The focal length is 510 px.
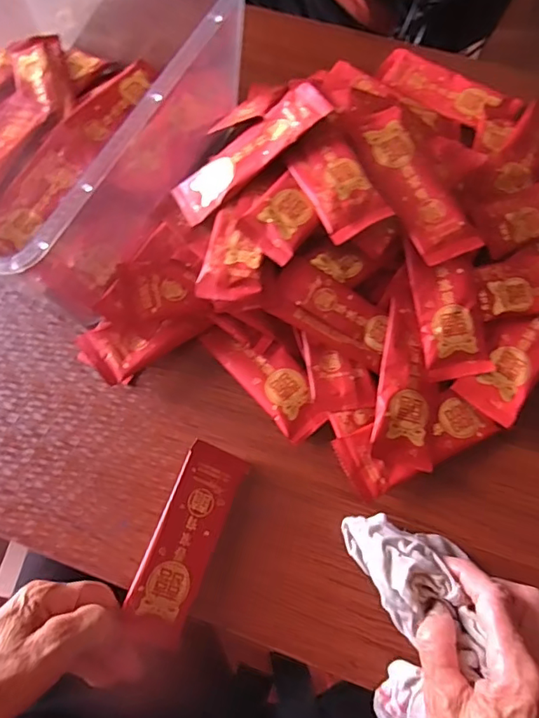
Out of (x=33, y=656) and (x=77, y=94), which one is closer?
(x=33, y=656)

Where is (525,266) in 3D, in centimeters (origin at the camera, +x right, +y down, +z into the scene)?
(20.0, -7.2, 39.9)

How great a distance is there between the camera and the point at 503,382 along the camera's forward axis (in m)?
0.383

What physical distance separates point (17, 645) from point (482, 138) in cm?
51.7

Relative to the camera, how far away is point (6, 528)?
14.70 inches

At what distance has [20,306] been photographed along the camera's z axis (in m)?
0.437

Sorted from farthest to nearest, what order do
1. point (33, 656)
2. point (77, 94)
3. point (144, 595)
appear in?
point (77, 94), point (144, 595), point (33, 656)

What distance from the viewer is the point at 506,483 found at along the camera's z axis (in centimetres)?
38.6

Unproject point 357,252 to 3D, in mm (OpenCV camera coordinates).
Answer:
(68, -83, 395)

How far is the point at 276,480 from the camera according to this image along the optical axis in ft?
1.236

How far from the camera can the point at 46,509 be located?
379 mm

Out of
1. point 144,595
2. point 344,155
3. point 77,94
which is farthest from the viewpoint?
point 77,94

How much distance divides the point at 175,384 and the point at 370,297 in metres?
0.174

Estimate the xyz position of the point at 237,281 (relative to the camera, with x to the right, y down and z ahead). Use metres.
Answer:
(-0.024, -0.057, 0.375)

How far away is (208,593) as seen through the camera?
0.360 m

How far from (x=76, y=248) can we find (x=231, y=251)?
0.134m

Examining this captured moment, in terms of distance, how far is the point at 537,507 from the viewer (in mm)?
380

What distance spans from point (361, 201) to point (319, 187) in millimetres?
34

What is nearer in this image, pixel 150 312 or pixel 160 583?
pixel 160 583

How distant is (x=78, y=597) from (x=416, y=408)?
0.260 meters

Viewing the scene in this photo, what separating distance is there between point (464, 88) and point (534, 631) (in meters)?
0.472

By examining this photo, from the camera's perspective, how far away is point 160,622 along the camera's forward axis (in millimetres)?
341

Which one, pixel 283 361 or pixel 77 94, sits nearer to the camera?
pixel 283 361
